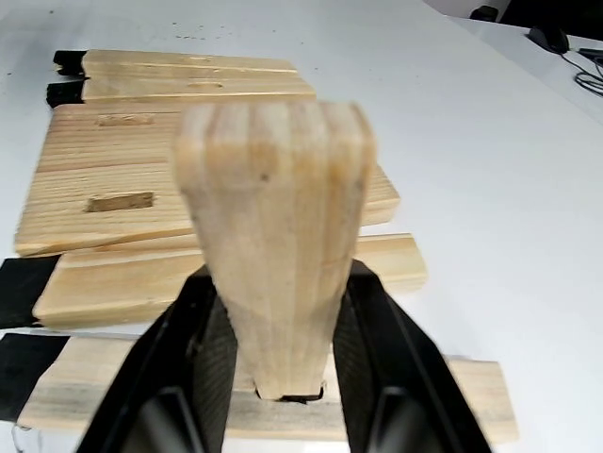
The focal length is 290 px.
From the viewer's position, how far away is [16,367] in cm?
11.2

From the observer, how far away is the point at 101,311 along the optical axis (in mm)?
126

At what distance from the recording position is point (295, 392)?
0.103m

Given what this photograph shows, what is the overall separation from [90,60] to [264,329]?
309mm

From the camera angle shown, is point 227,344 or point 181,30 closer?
point 227,344

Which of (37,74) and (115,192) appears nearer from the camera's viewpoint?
(115,192)

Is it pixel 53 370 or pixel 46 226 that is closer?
pixel 53 370

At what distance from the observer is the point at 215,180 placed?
48 mm

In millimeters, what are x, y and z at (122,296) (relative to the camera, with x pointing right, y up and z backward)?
(-77, -24, -128)

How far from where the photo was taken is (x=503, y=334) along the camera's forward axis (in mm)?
151

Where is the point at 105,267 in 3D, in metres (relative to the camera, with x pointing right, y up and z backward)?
(-0.090, -0.012, -0.136)

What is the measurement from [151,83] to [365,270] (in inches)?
10.07

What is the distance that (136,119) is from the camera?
205mm

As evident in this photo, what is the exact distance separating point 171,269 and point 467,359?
151mm

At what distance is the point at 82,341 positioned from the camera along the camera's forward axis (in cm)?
12.0

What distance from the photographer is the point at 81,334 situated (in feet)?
0.426

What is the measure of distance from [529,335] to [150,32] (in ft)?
1.483
